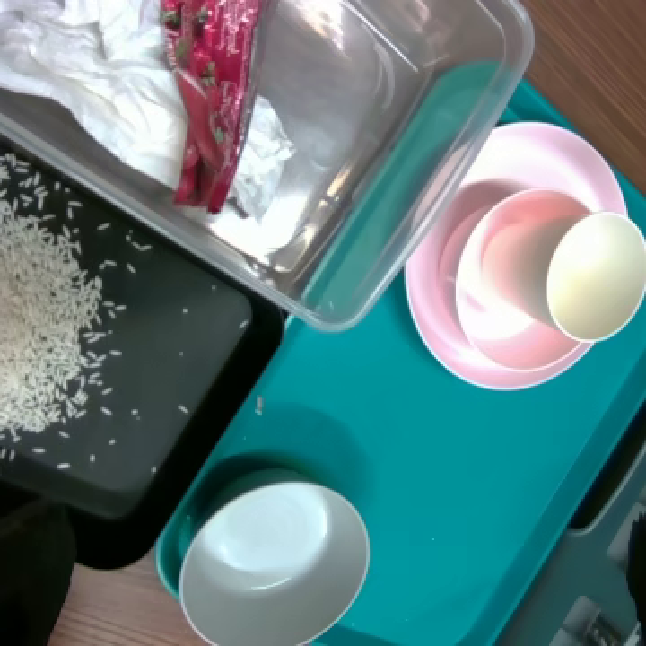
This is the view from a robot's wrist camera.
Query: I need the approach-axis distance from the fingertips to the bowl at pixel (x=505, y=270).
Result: It's 27.6 cm.
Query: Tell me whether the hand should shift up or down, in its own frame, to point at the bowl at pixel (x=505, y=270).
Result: It's down in the gripper's frame.
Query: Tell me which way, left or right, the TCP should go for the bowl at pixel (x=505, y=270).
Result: Going by the photo, right.
